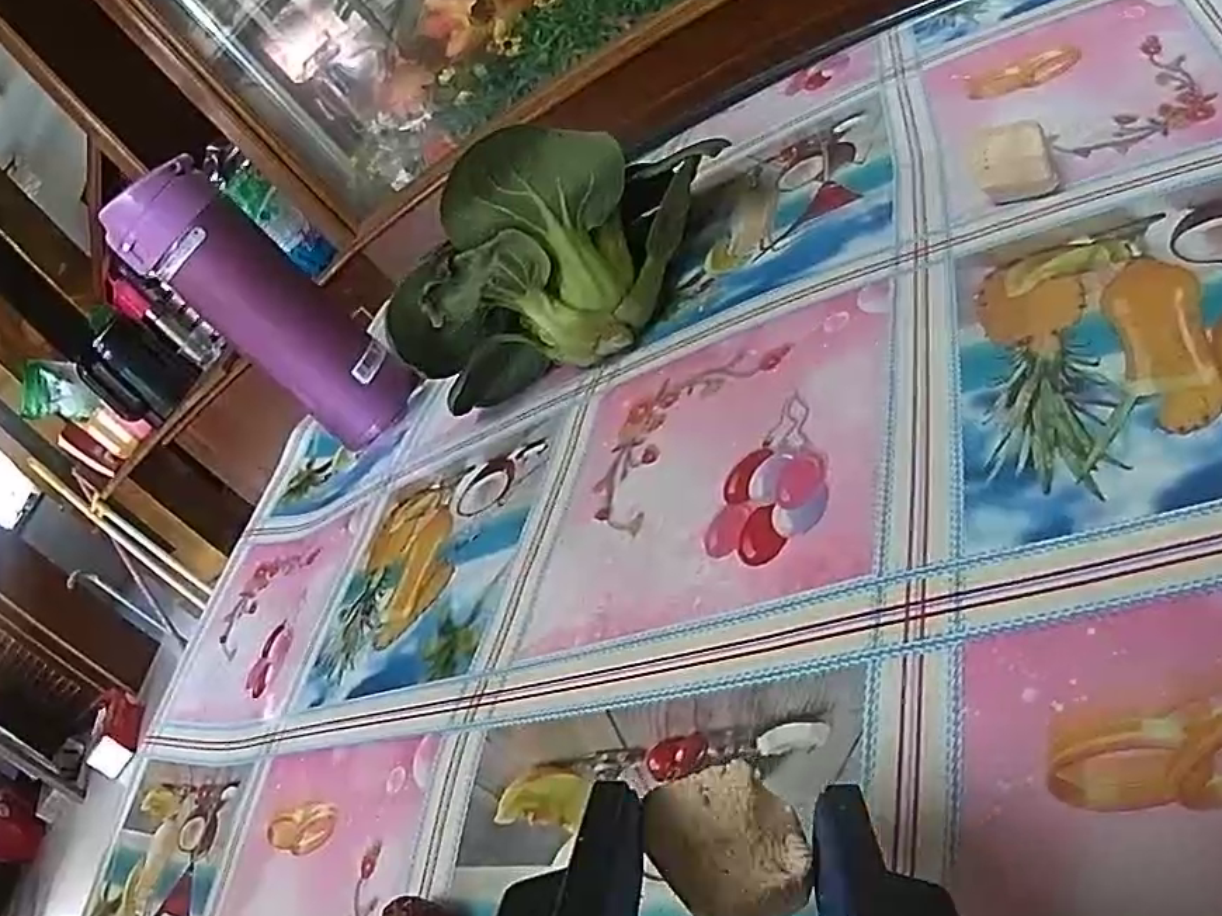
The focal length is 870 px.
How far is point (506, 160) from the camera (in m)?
0.322
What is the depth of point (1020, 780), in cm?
15.4
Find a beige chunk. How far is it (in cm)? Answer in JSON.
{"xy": [724, 840], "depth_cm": 11.6}
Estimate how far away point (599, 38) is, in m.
1.048
